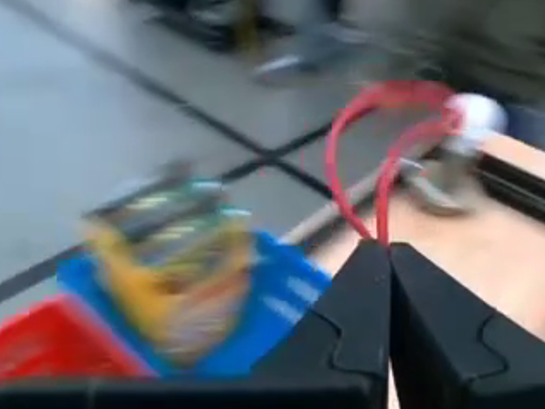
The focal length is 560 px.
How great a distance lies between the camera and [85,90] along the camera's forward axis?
272.8 centimetres

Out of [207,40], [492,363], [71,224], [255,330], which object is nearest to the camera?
[492,363]

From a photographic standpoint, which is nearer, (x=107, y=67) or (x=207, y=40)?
(x=107, y=67)

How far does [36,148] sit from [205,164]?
66.7cm

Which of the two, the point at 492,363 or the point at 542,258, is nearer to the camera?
the point at 492,363

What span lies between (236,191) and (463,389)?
6.909 feet

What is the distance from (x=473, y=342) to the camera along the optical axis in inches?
2.55

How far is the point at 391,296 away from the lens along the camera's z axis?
8.4 cm

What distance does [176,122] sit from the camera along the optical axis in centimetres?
254.4

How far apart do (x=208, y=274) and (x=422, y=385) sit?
25.5cm

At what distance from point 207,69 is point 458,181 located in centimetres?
247.8

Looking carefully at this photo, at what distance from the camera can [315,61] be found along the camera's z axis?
3.16 metres

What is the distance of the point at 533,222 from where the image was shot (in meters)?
0.71

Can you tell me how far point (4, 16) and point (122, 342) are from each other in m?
3.61

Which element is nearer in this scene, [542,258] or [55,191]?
[542,258]

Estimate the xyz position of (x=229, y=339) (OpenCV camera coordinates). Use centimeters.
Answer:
(-2.6, 8.7, 37.2)

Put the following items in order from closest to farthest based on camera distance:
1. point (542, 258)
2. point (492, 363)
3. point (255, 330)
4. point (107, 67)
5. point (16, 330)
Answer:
point (492, 363), point (16, 330), point (255, 330), point (542, 258), point (107, 67)

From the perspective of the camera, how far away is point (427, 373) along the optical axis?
72 mm

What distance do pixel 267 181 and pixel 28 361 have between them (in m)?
1.92

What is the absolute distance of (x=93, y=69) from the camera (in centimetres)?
292.1

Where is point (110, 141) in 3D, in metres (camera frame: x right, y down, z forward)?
(-0.659, -0.263, 2.382)

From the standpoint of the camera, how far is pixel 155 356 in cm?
32.5

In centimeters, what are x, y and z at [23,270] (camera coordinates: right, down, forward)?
(-74.7, 19.8, 179.2)
